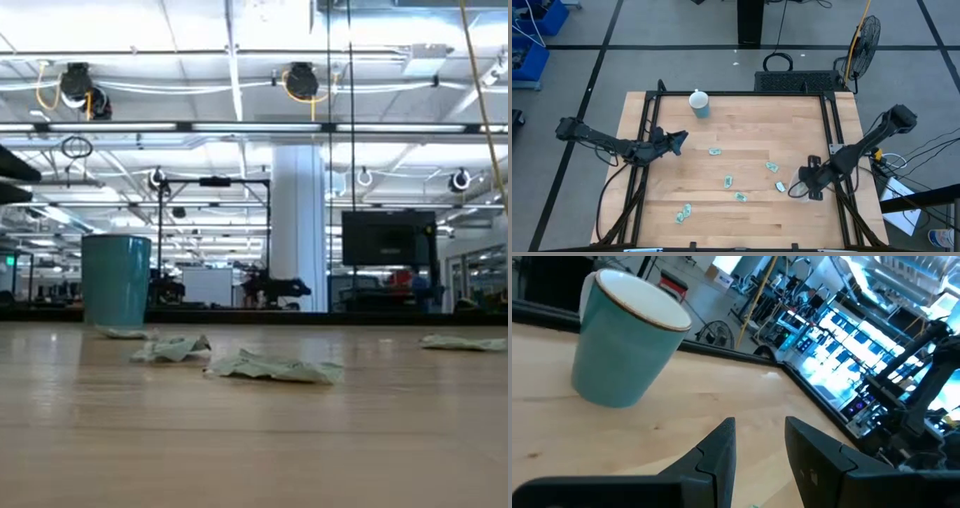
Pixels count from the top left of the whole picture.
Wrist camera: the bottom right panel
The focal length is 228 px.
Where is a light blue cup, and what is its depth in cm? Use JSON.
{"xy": [624, 339], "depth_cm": 20.3}
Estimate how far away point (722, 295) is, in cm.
479.4
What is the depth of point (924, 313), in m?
3.808
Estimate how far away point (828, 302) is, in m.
4.201
